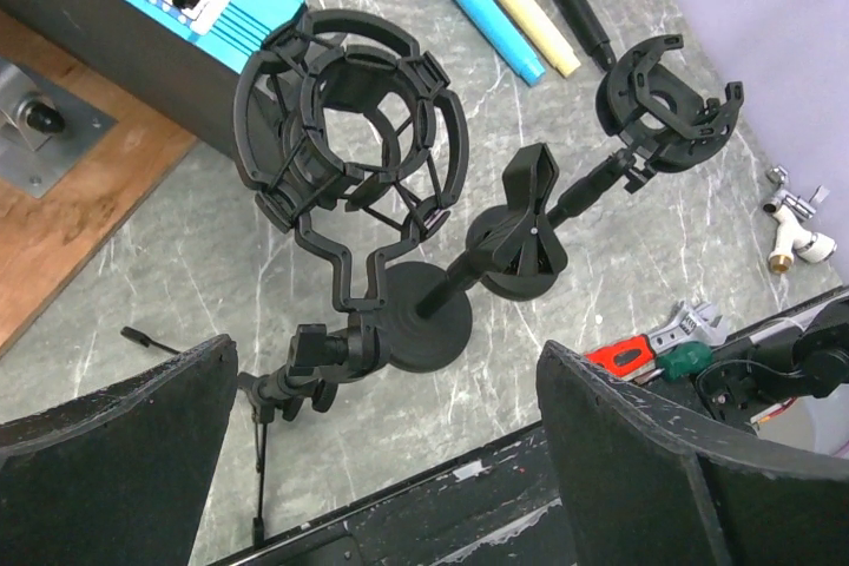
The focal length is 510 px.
Measure the gap from the fingertips to the round holder located at column 428, row 341. In cm, please.
=> 33.8 cm
Looking at the gripper, is the wooden board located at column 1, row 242 off to its left or its right?
=> left
how far till the fingertips are even with the wooden board
In cm, please.
=> 19.8 cm
